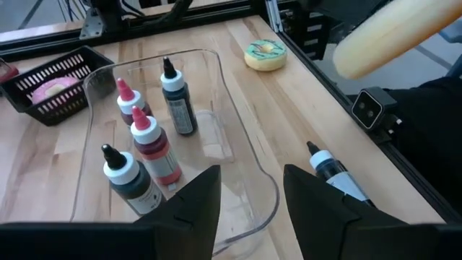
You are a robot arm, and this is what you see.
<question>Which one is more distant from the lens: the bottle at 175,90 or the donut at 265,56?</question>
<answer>the donut</answer>
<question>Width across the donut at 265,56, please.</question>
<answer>~0.079 m</answer>
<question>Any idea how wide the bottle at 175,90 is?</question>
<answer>~0.031 m</answer>
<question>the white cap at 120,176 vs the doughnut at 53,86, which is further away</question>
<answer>the doughnut</answer>
